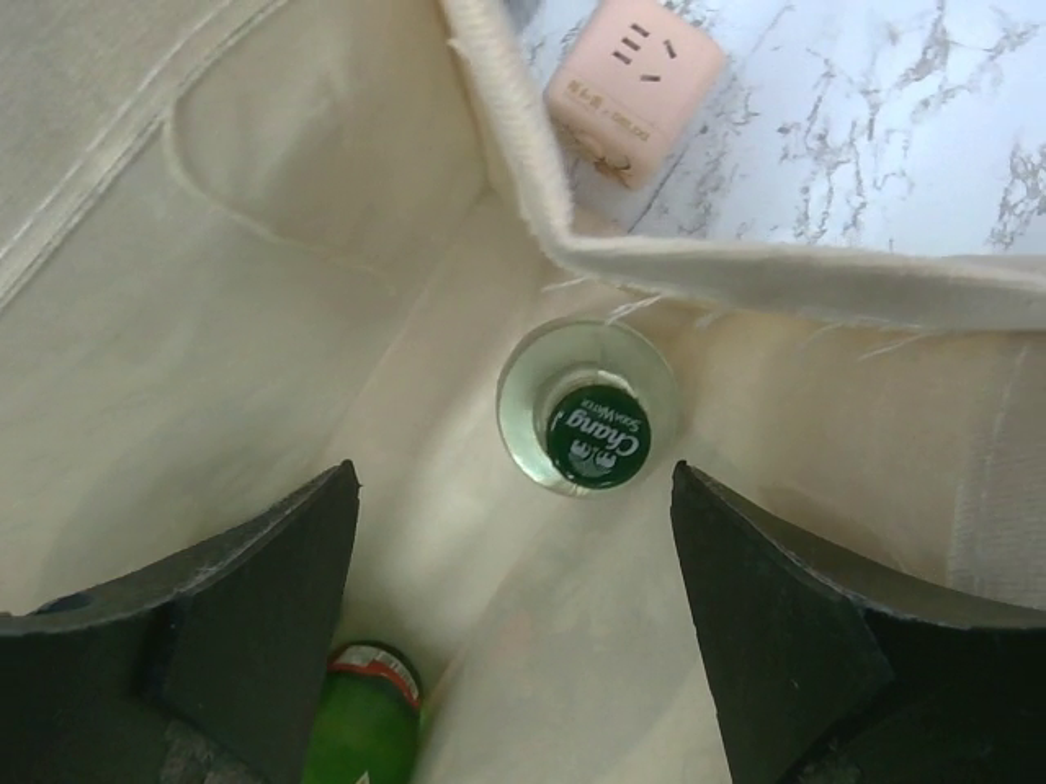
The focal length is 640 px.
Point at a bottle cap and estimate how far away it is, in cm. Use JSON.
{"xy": [597, 433], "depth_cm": 16.2}
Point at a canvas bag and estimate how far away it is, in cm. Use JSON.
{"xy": [273, 270], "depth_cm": 14.8}
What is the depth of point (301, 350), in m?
0.206
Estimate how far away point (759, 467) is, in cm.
15.4
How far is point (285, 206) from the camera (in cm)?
13.1
